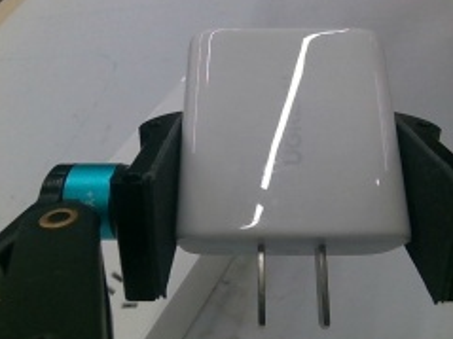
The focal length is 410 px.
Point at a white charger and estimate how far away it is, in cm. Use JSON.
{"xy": [290, 192], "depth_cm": 7.5}
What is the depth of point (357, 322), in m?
0.18
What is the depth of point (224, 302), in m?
0.20
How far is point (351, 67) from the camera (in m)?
0.08
